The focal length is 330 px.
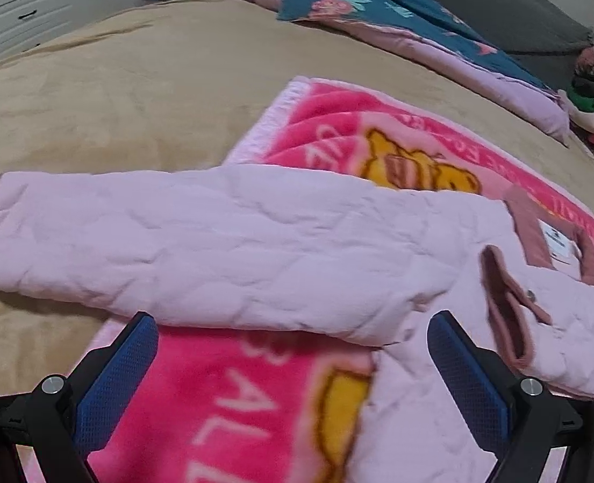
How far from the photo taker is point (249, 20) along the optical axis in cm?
88.4

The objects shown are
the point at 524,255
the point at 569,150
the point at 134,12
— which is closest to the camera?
the point at 524,255

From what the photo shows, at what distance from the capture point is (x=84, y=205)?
0.836 feet

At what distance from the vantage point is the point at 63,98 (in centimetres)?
41.0

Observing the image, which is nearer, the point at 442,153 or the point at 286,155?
the point at 286,155

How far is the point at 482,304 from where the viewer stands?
0.803 ft

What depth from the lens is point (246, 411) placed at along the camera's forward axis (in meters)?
0.203

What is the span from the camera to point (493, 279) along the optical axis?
0.875ft

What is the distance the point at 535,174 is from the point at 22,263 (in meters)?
0.877

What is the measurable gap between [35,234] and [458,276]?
37.3 cm

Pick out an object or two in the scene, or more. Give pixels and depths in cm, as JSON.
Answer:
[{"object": "tan bedspread", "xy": [76, 97], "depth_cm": 41.8}, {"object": "bright pink cartoon blanket", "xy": [205, 420], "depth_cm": 19.1}]

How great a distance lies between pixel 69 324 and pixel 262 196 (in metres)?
0.202

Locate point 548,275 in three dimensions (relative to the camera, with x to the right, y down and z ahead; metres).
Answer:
(0.266, 0.040, 0.275)

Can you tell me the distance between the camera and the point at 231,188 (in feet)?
0.976

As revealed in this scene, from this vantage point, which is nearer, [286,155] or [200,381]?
[200,381]

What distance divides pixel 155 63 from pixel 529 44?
1.911 m

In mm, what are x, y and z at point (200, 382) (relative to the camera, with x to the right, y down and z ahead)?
(-66, 98, 208)

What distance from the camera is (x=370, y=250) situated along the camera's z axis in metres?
0.276
